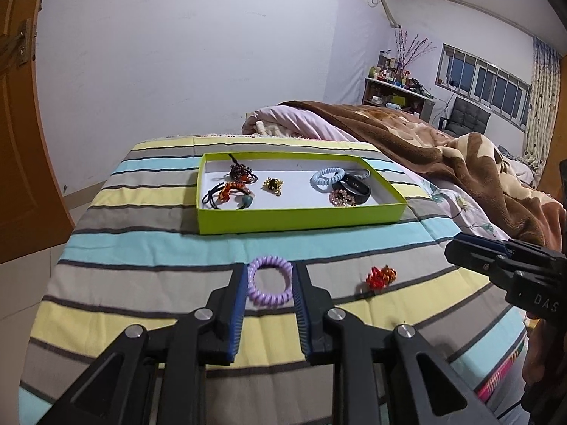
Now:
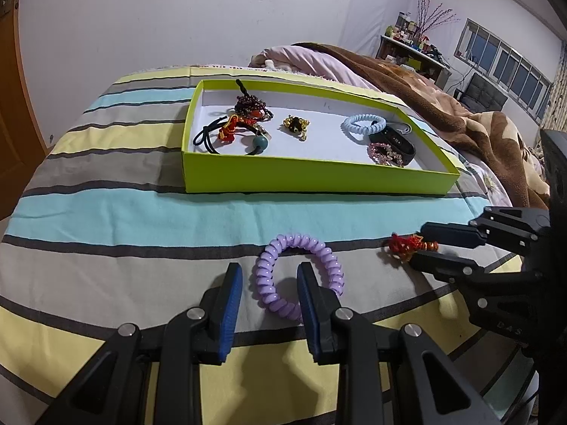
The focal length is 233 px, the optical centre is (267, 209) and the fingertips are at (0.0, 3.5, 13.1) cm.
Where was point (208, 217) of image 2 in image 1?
[214, 248]
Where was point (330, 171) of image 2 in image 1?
[297, 215]
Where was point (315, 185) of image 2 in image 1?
[283, 226]
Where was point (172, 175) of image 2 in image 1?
[189, 223]
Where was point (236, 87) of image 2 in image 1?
[229, 159]
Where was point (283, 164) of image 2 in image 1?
[263, 213]
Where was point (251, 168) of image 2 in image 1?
[241, 217]
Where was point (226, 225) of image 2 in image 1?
[225, 253]
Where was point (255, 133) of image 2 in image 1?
[243, 193]
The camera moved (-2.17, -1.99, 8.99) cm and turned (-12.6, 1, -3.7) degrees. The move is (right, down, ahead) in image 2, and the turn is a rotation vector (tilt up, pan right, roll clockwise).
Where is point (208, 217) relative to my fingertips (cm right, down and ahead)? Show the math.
Same point in image 1: (214, 248)
Lens distortion: too large to triangulate
Depth by eye ~ 14.8 cm
Right of the camera ~ -3.9 cm
Down from the camera ~ 0.5 cm
From the fingertips = (right, down, depth) - fingertips = (-3.9, 0.5, 14.8) - (0.0, 3.5, 13.1) = (-3.9, -3.0, 1.7) cm
Is that point where the fingertips would close? no
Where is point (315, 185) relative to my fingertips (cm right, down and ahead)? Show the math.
Same point in image 1: (283, 226)
Lens distortion: small
Corrected for the turn = (283, 226) rotated by (12.6, -1, 3.7) degrees = (280, 175)
Parallax in x = 280 - 315 = -35 px
Pixels from centre = 280 - 267 = 13 px
Depth = (focal length * move right - pixels from centre * move ahead) / parallax = (233 * (-2.17) - 13 * 8.99) / (-35) = (-505.61 - 116.87) / (-35) = -622.48 / (-35) = 17.8 cm
Right of the camera = (x - centre x) * depth / focal length = (315 - 267) * 17.8 / 233 = 3.7 cm
Down from the camera = (y - centre y) * depth / focal length = (185 - 209) * 17.8 / 233 = -1.8 cm
From the fingertips = (right, down, depth) - fingertips = (3.7, -1.8, 17.8) - (0.0, 3.5, 13.1) = (3.7, -5.3, 4.7) cm
Is that point where the fingertips would close? no
